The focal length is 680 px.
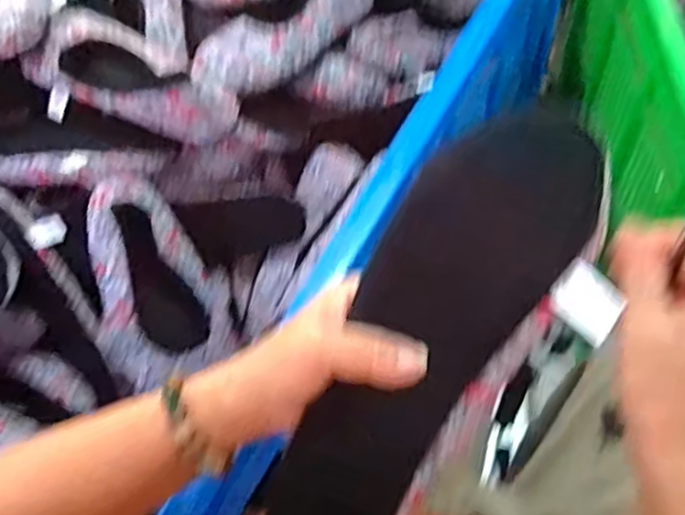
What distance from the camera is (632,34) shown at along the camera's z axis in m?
0.746

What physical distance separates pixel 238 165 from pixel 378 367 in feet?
1.644

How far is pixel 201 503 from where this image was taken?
43.5cm

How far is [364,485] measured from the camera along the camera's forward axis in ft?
1.157

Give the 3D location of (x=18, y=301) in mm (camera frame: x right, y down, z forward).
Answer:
(-353, 48, 809)

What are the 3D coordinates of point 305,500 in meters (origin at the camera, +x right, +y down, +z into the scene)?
(-0.018, 0.128, 0.364)

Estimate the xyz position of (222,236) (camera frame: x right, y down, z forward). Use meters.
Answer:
(-0.134, -0.023, 0.808)

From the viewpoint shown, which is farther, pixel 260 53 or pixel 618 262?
pixel 260 53

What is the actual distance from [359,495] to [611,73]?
2.200 feet

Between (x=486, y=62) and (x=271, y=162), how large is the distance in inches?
11.25

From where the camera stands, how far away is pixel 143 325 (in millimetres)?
719

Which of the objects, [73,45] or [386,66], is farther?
[386,66]

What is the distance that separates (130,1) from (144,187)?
0.278m

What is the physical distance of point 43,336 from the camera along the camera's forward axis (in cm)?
82.5

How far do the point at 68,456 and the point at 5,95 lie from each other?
564mm

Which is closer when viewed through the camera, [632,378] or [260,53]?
[632,378]

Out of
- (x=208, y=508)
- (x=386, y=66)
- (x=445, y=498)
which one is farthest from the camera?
(x=386, y=66)

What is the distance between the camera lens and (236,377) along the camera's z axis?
369mm

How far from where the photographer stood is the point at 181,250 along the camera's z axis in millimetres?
730

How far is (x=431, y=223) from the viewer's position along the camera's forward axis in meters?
0.340

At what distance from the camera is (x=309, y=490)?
0.363 meters

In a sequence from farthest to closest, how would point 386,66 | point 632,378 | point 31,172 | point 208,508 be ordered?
point 386,66 → point 31,172 → point 208,508 → point 632,378

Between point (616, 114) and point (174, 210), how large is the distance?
515 millimetres
